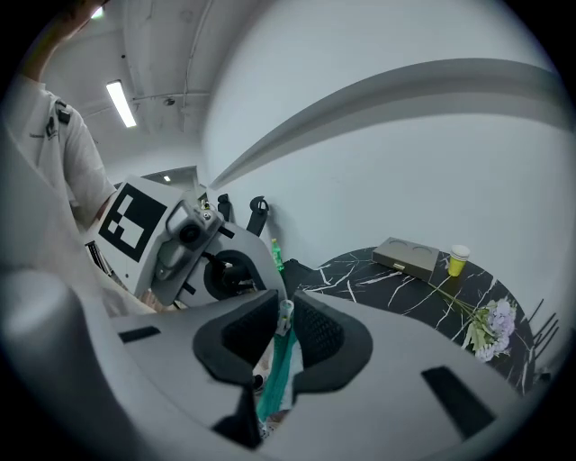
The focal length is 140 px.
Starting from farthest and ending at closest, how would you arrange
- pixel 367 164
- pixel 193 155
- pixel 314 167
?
pixel 193 155 → pixel 314 167 → pixel 367 164

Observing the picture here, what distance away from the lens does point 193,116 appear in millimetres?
2269

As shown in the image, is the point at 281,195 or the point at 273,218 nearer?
the point at 281,195

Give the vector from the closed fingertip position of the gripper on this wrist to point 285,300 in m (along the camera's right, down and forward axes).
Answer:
(0.006, 0.014, 0.008)

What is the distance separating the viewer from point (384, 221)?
2.022 feet

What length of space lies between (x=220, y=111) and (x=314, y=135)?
1.748 metres

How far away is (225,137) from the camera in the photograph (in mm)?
1542

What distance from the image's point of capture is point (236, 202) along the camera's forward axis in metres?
2.188

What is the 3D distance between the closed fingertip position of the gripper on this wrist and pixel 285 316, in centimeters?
2.7

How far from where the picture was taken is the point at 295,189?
3.487 ft

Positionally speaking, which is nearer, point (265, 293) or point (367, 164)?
point (265, 293)

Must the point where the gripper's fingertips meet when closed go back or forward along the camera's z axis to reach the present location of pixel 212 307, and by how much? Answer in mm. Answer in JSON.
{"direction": "back", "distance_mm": 41}

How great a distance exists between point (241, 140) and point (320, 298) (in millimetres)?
1534

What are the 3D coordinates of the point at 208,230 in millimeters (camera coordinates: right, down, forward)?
(-73, 4, 115)

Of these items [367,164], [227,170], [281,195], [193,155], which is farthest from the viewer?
[193,155]

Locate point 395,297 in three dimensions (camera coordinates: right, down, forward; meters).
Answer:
(0.325, 0.215, 0.317)

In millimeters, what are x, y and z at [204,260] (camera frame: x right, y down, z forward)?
(-77, 32, 113)

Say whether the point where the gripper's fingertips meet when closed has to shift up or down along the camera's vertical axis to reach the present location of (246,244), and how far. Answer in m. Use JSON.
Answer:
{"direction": "up", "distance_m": 0.036}

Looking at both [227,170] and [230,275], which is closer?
[230,275]

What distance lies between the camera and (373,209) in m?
0.647

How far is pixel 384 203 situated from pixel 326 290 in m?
0.519

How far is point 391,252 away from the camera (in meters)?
0.459

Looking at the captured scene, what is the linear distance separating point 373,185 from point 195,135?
4044 mm

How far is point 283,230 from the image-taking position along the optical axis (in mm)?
1368

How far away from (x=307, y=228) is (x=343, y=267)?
1.940 feet

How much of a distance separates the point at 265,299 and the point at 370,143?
0.784 m

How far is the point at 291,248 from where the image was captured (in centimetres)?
135.4
